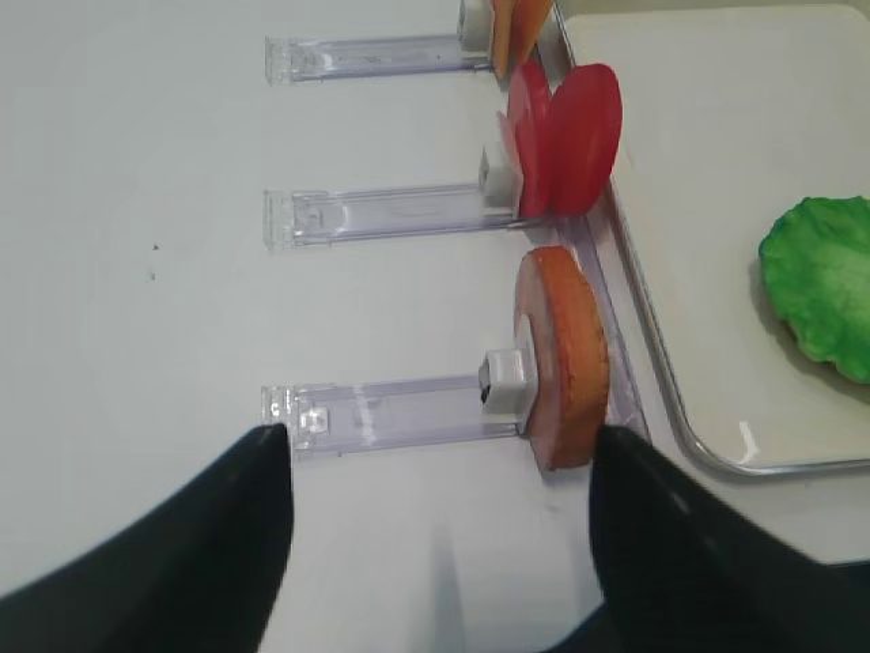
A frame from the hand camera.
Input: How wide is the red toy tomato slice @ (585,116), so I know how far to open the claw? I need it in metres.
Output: 0.031 m
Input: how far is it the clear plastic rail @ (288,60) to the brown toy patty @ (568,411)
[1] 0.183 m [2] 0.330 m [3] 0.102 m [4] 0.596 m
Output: 2
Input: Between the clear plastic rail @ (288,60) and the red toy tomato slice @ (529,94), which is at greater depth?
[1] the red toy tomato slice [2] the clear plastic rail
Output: 2
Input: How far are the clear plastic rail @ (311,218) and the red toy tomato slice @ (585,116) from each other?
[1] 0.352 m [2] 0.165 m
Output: 2
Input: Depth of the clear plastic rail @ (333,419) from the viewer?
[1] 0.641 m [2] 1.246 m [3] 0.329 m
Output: 3
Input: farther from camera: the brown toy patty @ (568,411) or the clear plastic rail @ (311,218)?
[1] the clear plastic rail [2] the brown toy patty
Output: 1
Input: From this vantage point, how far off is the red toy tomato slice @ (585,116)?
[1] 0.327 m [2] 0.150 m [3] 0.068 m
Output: 1
